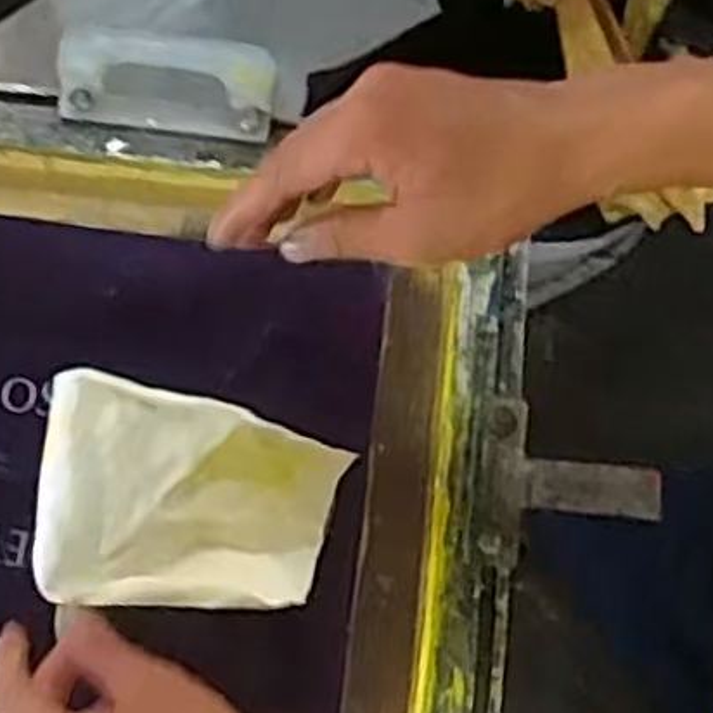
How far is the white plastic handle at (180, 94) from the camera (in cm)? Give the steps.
Endpoints: (56, 72), (277, 95)
Physical size: about 12.0 cm
Apparent size = sqrt((277 - 56)^2 + (95 - 72)^2) = 222 px
Focal length: about 1080 px
Depth = focal length * physical size / apparent size = 1080 * 12.0 / 222 = 58.4 cm
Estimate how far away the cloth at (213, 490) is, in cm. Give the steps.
Endpoints: (38, 467), (351, 467)
Physical size: about 15.3 cm
Apparent size = 351 - 38 = 313 px
Depth = focal length * physical size / apparent size = 1080 * 15.3 / 313 = 52.8 cm
